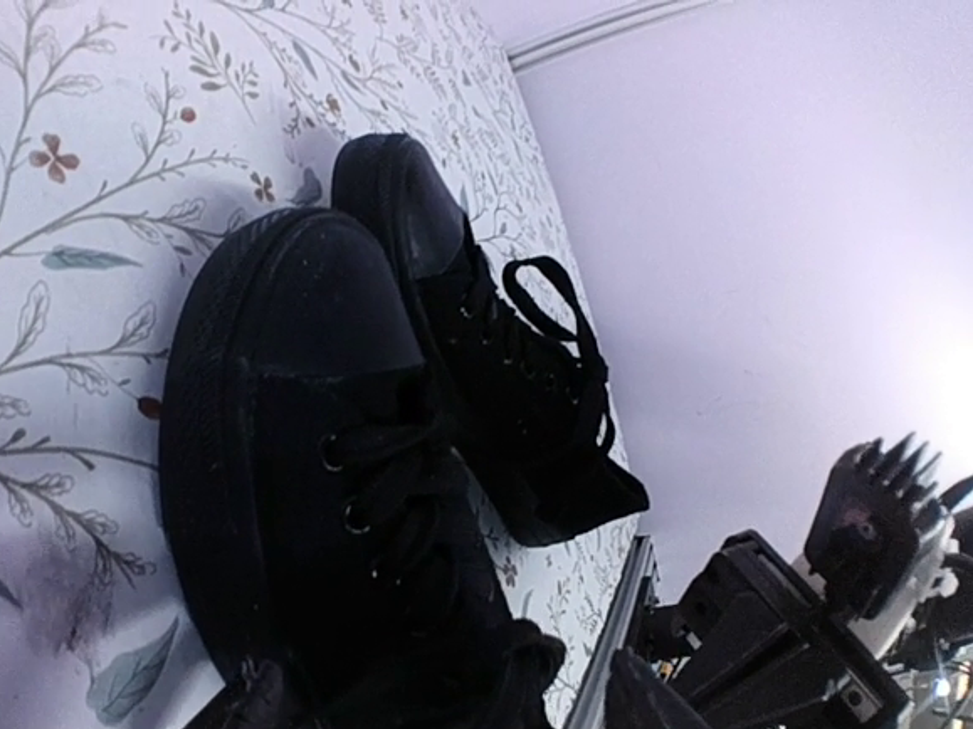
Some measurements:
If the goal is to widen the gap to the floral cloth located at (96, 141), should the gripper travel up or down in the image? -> down
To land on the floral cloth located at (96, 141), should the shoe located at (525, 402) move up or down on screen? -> up
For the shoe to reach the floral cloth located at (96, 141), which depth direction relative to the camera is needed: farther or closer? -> closer
